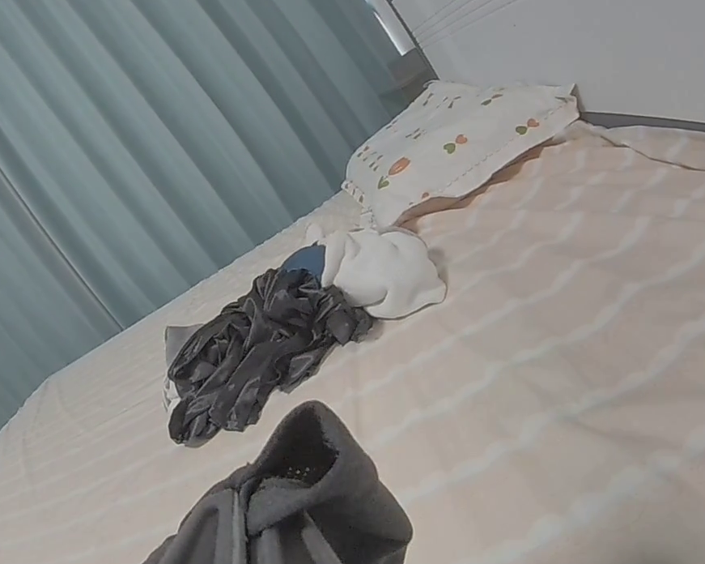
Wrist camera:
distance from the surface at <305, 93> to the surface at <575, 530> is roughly 162.8cm
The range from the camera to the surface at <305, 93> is 156.4cm.
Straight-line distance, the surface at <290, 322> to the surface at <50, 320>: 186.6cm.
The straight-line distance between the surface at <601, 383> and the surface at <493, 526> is 13.4cm.
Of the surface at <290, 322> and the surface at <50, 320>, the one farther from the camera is the surface at <50, 320>.
